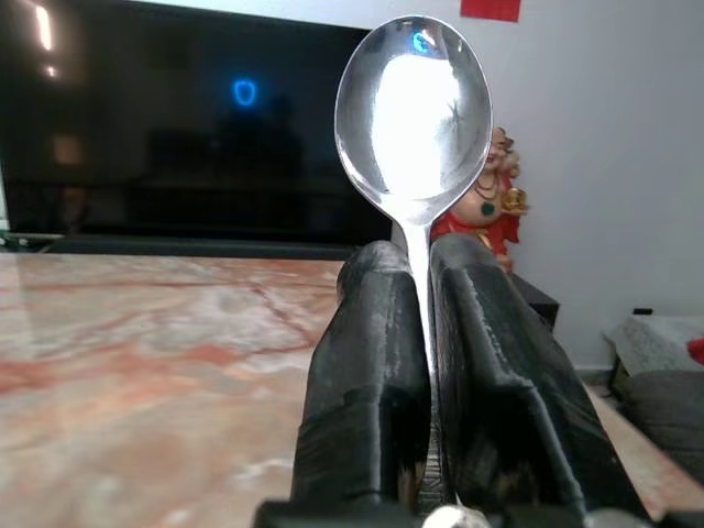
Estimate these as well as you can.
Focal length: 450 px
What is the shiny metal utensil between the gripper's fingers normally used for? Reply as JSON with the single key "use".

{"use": "scooping, stirring or eating food"}

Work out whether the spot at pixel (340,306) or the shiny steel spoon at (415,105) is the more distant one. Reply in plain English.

Measured from the camera, the farther of the spot at pixel (340,306) and the shiny steel spoon at (415,105) is the shiny steel spoon at (415,105).

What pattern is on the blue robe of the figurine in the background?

The robe is red, not blue.

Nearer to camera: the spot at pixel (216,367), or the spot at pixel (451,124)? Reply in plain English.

Looking at the spot at pixel (216,367) and the spot at pixel (451,124), the camera sits closer to the spot at pixel (451,124).

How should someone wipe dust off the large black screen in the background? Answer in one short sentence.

Wipe it gently with a soft, dry cloth and avoid pressing hard.

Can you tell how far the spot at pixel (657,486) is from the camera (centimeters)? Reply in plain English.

Seen from the camera, the spot at pixel (657,486) lies at a depth of 35.6 cm.

